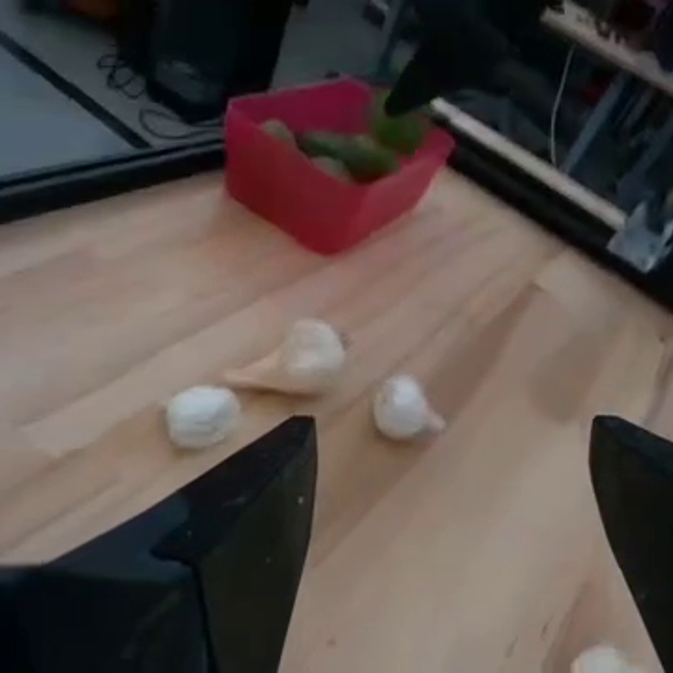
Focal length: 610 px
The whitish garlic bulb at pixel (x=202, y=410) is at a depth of 287 mm.
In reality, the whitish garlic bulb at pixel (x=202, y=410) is 36 mm wide.
